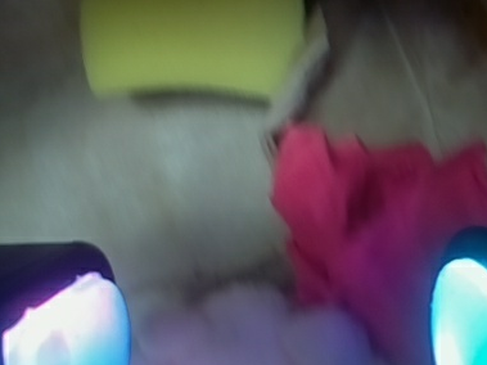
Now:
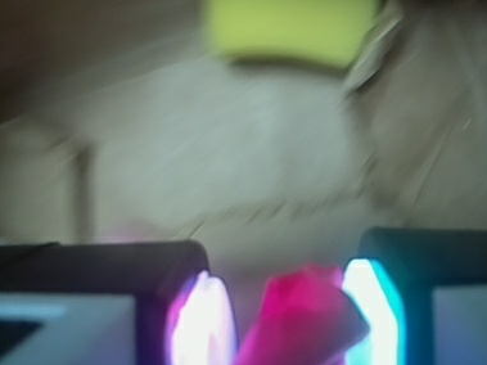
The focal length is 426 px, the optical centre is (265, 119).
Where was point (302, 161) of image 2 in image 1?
[222, 214]
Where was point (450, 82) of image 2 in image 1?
[394, 106]
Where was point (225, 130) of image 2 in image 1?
[123, 183]
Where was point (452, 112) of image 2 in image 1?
[399, 141]
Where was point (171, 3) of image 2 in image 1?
[39, 24]
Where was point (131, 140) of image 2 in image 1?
[3, 204]
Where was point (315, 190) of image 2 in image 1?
[241, 250]
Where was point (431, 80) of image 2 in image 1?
[372, 105]
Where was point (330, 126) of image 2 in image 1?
[255, 169]
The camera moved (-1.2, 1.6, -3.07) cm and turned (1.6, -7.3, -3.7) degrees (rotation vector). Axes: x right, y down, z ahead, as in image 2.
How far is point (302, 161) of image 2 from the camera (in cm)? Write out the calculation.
Same point in image 1: (222, 214)
Lens distortion: small
Without the rotation = (222, 214) rotated by (-1.6, 7.3, 3.7) degrees = (270, 225)
Parallax in y = 225 − 161 = 64 px
Pixels from centre = 225 − 119 = 106 px
Depth = (focal length × move down − pixels from centre × move ahead) ÷ parallax = (426 × 1.6 − 106 × (-3.07)) ÷ 64 = (681.6 − (-325.42)) ÷ 64 = 1007.02 ÷ 64 = 15.7 cm
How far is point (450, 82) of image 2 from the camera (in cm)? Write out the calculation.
Same point in image 1: (394, 106)
Lens distortion: small
Without the rotation = (394, 106) rotated by (-1.6, 7.3, 3.7) degrees = (456, 128)
Parallax in y = 128 − 82 = 46 px
Pixels from centre = 128 − 119 = 9 px
Depth = (focal length × move down − pixels from centre × move ahead) ÷ parallax = (426 × 1.6 − 9 × (-3.07)) ÷ 46 = (681.6 − (-27.63)) ÷ 46 = 709.23 ÷ 46 = 15.4 cm
